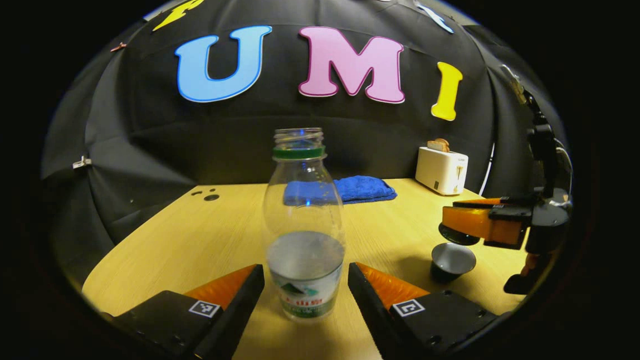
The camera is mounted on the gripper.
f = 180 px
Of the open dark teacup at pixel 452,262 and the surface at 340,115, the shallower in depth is the open dark teacup at pixel 452,262.
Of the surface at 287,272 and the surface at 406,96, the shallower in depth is the surface at 287,272.
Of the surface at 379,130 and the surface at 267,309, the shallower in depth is the surface at 267,309.
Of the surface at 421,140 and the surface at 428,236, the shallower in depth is the surface at 428,236.
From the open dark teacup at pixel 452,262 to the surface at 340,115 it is 20.8 inches.
